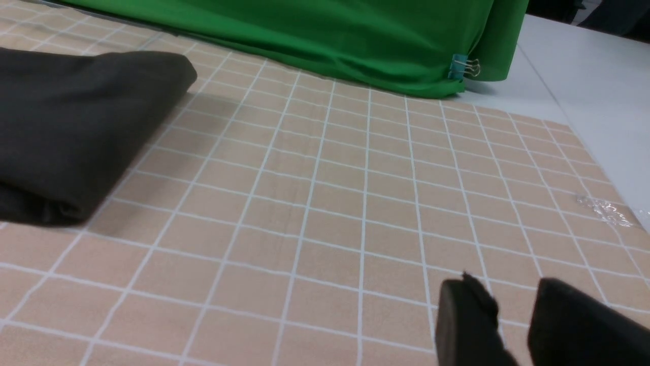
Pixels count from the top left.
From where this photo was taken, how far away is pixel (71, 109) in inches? 14.5
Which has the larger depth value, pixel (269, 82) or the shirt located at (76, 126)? pixel (269, 82)
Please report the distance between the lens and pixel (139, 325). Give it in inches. 10.3
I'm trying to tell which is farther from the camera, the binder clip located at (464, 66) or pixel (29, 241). binder clip located at (464, 66)
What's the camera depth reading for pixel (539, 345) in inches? 3.9
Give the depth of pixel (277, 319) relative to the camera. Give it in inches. 11.1
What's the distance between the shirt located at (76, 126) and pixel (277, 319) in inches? 8.4
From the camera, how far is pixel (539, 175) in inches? 20.3
